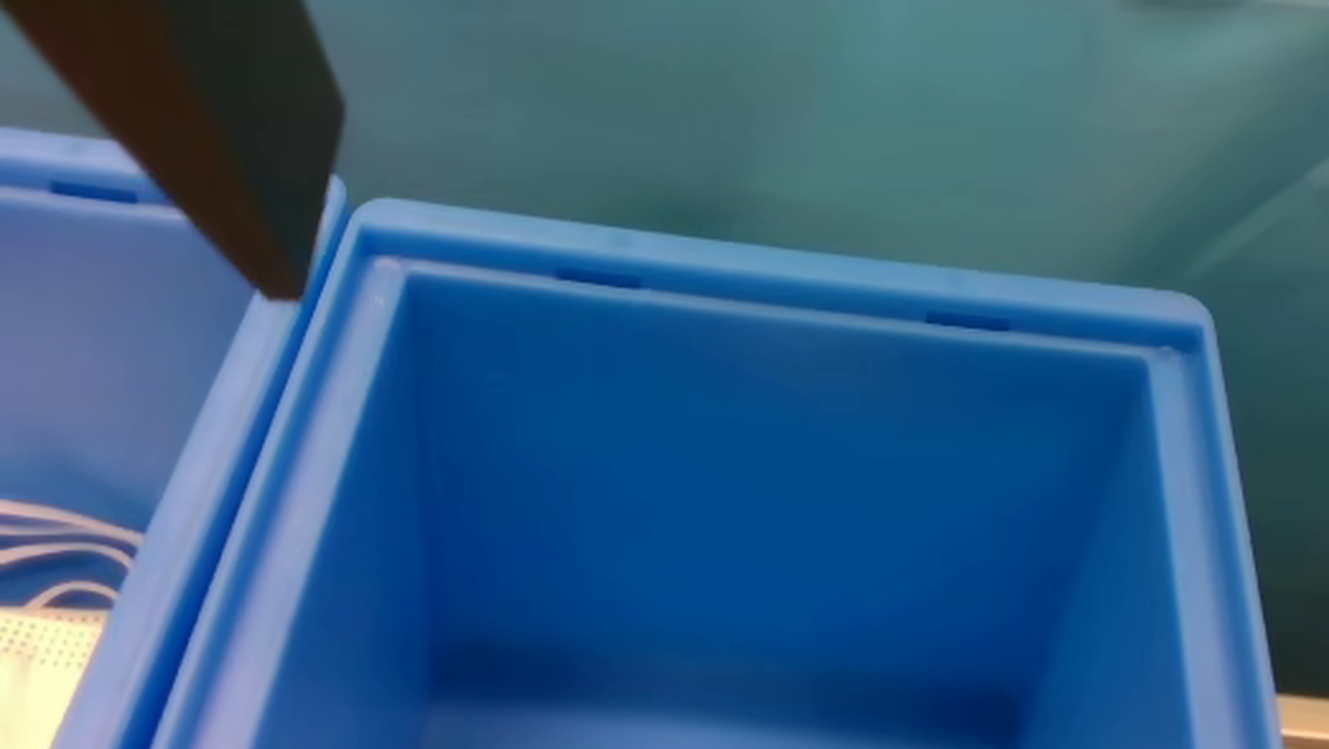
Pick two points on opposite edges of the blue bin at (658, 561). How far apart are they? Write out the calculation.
True size ~ 15.0 cm
Edge pixels: (227, 554), (1246, 554)
Size in the image = 1246 - 227 = 1019 px
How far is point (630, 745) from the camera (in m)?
0.355
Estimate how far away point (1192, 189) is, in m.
0.478
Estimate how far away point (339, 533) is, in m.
0.242
